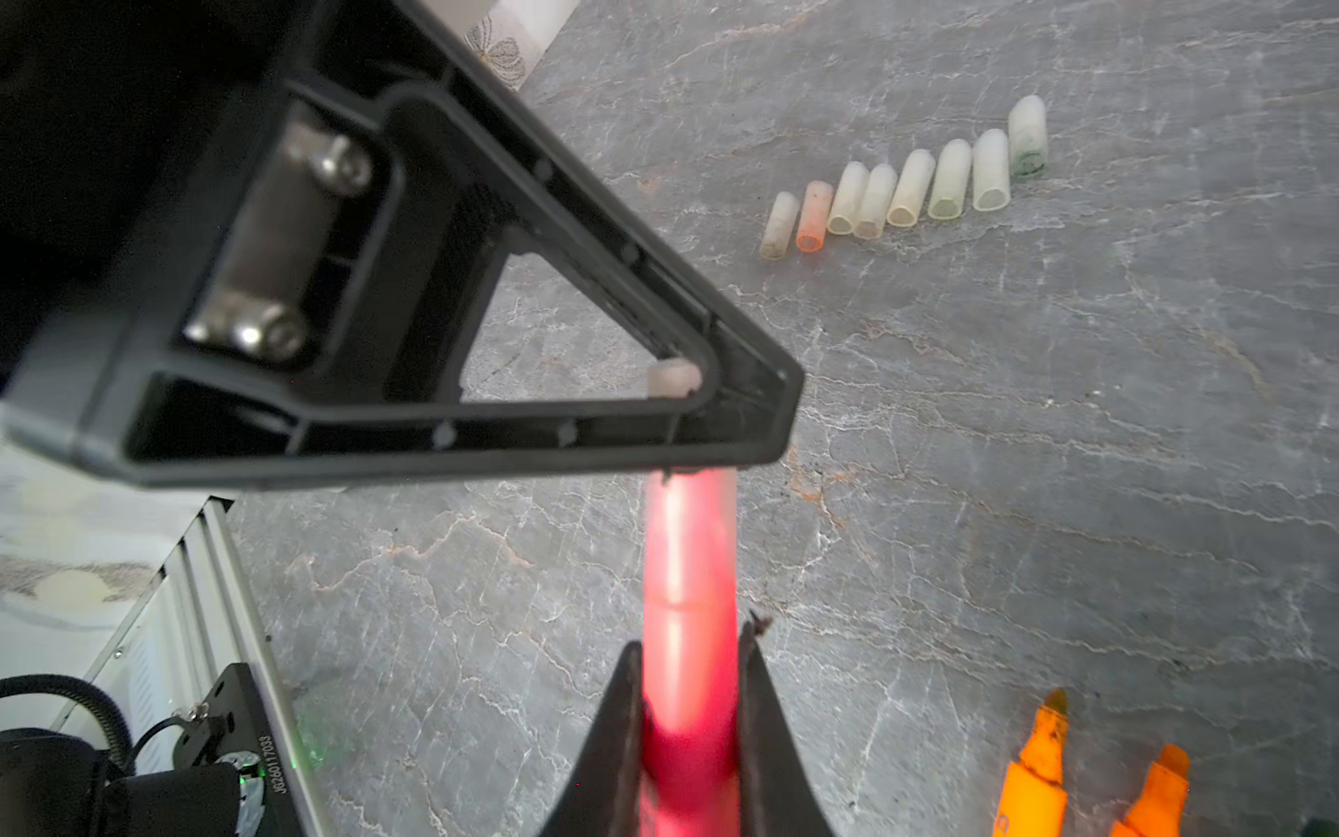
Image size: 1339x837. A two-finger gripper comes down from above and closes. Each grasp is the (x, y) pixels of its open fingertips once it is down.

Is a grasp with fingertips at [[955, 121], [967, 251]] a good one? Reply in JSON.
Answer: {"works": true}

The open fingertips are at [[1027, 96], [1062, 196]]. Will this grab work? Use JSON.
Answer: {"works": false, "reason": "off_balance"}

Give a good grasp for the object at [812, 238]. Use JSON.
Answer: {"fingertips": [[903, 153], [925, 239]]}

